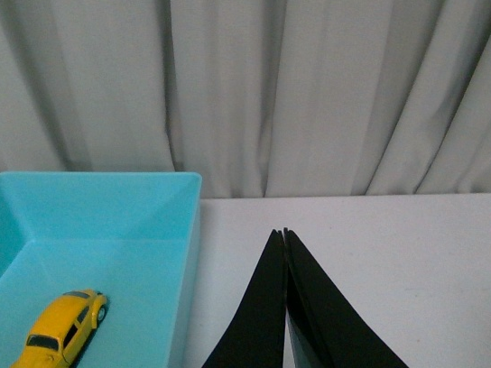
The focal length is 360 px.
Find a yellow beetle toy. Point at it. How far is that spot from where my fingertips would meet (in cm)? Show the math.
Where the fingertips would meet: pixel (274, 232), depth ≈ 10.2 cm
Yellow beetle toy: pixel (61, 329), depth ≈ 30.0 cm
Ahead = object depth - fingertip depth = 30.0 - 10.2 = 19.8 cm
Right of the fingertips ≈ -16.2 cm
Down from the fingertips ≈ 12.4 cm
Straight-line distance = √(ahead² + right² + down²) = √(19.8² + (-16.2)² + 12.4²) = 28.4 cm
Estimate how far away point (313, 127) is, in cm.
44.8
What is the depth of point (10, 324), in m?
0.354
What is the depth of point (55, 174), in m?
0.403
